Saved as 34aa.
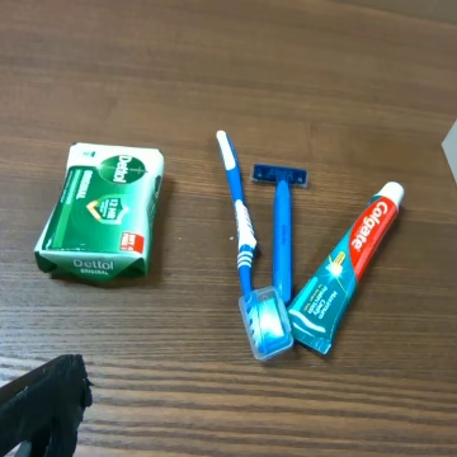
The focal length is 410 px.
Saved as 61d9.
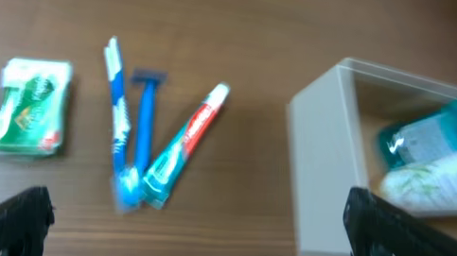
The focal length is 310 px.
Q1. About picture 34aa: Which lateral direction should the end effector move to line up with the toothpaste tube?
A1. Right

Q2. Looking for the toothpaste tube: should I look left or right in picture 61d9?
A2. Left

